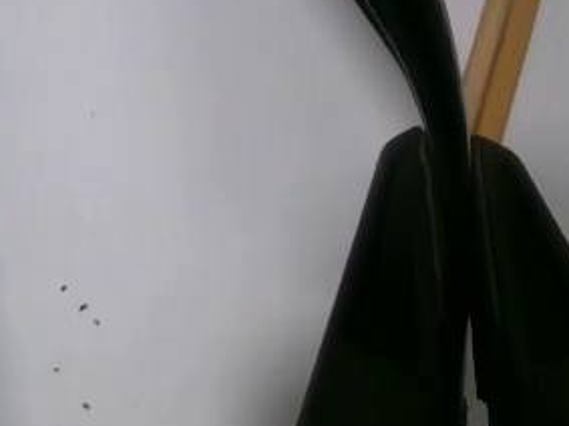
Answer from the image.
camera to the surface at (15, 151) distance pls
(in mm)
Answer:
163 mm
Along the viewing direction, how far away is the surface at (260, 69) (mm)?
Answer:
157 mm
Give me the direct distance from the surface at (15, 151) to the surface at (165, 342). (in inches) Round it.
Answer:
2 in
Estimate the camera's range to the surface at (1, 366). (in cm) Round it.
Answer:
16 cm
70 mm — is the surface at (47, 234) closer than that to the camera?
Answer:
no
